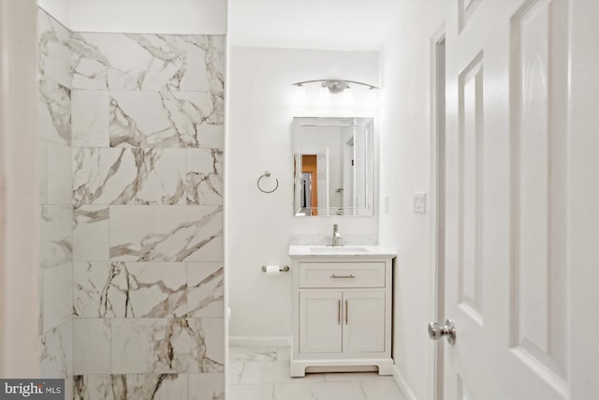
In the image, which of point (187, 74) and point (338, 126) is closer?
point (187, 74)

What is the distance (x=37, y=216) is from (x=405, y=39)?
2483mm

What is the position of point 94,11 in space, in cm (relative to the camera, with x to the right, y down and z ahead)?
(-101, -93, 184)

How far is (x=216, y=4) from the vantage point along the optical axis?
187cm

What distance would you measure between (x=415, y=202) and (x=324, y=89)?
1460 mm

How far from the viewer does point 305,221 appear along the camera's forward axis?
317 cm

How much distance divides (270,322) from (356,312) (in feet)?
3.00

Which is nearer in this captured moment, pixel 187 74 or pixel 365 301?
pixel 187 74

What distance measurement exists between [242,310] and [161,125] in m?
1.86

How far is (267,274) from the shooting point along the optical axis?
3133 millimetres

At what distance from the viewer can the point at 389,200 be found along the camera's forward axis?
277 centimetres

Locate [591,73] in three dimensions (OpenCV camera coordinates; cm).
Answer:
(38, -16, 48)

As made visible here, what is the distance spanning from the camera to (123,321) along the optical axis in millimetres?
1884

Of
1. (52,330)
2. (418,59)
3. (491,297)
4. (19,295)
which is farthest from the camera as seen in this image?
(418,59)

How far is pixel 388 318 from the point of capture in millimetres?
2600

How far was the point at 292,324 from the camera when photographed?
102 inches

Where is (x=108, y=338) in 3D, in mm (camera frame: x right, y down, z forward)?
(-970, 702, 1881)

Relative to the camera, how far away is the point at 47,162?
1666 millimetres

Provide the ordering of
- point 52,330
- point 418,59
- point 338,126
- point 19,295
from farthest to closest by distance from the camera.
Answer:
point 338,126, point 418,59, point 52,330, point 19,295

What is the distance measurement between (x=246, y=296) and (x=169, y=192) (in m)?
1.55

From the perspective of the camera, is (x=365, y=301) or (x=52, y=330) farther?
(x=365, y=301)

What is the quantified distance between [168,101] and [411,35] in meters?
1.49

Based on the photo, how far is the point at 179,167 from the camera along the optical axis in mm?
1885
